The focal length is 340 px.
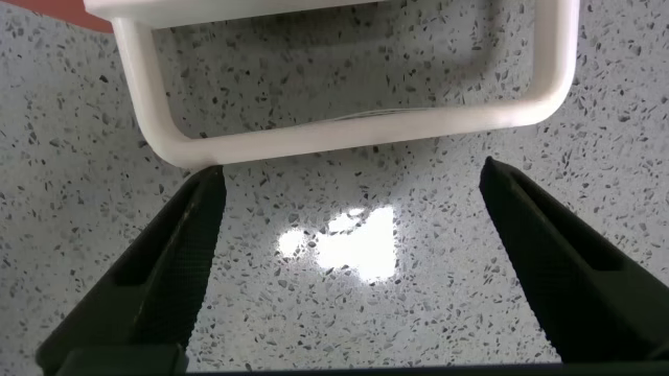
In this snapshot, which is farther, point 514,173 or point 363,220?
point 363,220

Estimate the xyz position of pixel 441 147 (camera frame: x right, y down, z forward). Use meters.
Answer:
(0.055, -0.019, 0.163)

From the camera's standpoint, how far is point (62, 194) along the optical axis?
15.8cm

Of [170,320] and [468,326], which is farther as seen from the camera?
[468,326]

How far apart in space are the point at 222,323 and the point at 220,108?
11.2cm

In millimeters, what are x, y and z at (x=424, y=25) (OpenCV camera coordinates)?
(43, -72, 149)

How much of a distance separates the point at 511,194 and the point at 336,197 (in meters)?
0.085

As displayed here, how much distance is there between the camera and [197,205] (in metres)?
0.095

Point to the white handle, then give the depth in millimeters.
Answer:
(347, 132), 115 millimeters

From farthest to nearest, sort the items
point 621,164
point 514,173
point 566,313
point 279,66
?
point 621,164 > point 279,66 > point 514,173 > point 566,313

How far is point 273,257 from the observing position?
17.1 centimetres

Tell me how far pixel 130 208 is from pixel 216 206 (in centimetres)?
7.7

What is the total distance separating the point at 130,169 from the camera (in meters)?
0.157

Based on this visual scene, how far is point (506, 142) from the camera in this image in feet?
0.537

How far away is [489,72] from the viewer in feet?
0.510

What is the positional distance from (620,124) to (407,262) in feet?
0.411

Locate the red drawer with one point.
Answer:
(63, 8)

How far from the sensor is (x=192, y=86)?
150mm

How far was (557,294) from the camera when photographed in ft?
0.259
